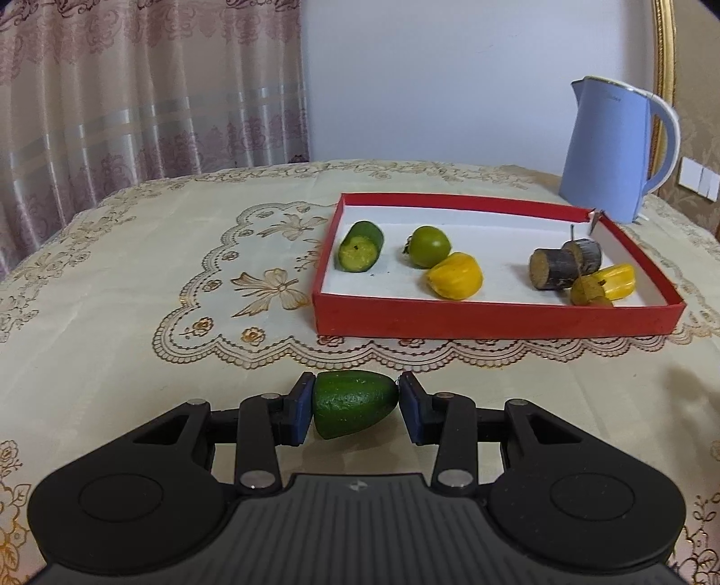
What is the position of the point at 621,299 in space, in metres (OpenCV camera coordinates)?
(0.244, 0.000, 0.241)

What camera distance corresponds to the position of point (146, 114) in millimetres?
675

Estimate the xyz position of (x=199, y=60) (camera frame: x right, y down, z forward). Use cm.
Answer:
(-45.2, -68.1, 70.5)

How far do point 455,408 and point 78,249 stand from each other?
50.1 cm

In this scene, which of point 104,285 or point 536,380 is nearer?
point 536,380

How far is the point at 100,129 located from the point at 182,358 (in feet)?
2.59

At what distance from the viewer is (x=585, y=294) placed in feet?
0.73

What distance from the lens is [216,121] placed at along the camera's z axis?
0.86 meters

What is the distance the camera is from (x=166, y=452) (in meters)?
0.06

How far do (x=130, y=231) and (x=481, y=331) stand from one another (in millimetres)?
440

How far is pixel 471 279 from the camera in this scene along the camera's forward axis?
0.23 m

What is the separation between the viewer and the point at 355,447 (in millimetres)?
152

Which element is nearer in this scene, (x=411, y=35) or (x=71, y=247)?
(x=71, y=247)

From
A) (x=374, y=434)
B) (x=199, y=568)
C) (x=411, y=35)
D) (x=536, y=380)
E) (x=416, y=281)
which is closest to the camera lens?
(x=199, y=568)

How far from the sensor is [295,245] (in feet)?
1.06

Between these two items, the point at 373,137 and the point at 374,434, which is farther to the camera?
the point at 373,137

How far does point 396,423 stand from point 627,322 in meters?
0.19

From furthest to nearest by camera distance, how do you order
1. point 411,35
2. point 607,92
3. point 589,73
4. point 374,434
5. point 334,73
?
point 334,73 → point 411,35 → point 589,73 → point 607,92 → point 374,434

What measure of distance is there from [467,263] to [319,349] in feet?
0.41

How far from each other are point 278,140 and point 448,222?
105.1cm

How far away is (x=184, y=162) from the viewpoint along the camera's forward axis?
82.8 cm

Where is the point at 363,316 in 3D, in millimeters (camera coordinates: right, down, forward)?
(3, 11, 205)

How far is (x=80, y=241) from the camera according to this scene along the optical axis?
1.221 feet
